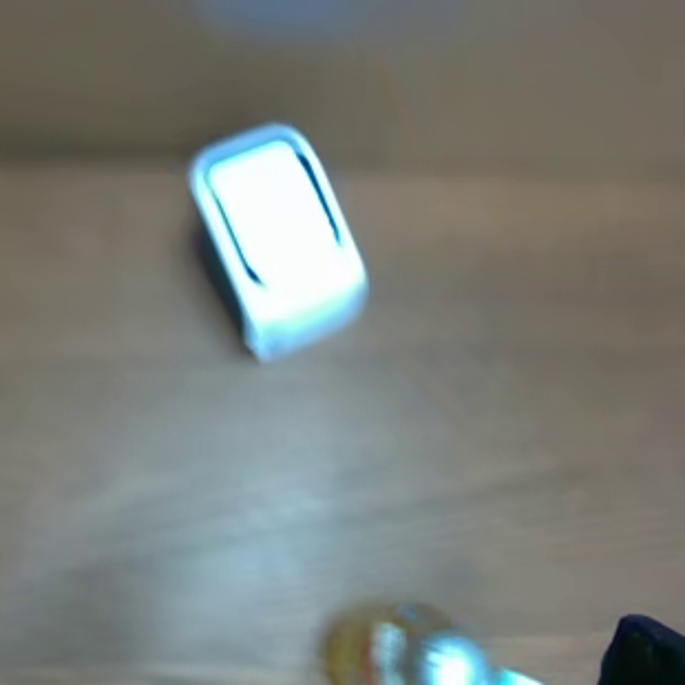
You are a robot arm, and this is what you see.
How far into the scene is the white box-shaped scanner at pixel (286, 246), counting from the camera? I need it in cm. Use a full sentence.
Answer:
In camera coordinates, the white box-shaped scanner at pixel (286, 246) has a depth of 47.9 centimetres.
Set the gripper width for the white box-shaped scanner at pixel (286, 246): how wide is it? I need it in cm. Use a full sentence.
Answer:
The breadth of the white box-shaped scanner at pixel (286, 246) is about 9.1 centimetres.
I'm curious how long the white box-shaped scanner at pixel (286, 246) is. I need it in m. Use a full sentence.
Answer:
Measured end to end, the white box-shaped scanner at pixel (286, 246) is approximately 0.152 metres.
